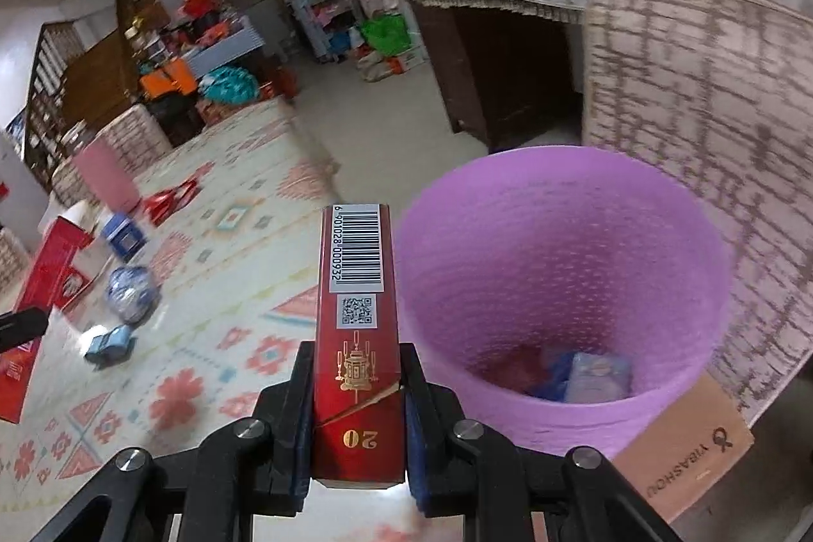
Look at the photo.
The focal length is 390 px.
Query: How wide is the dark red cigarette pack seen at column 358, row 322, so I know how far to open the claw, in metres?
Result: 0.021 m
